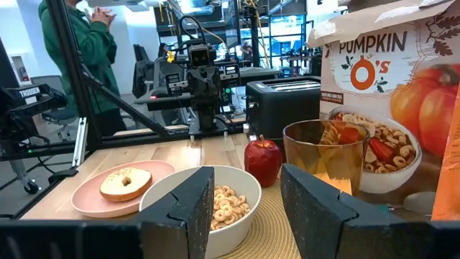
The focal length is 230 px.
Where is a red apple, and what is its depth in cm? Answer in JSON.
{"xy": [262, 151], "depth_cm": 42.3}
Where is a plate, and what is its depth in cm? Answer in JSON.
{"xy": [90, 203], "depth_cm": 43.8}
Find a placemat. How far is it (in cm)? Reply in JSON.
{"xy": [269, 242], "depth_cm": 32.2}
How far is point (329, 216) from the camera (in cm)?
6.7
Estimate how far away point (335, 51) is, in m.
0.339
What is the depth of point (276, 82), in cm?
70.3
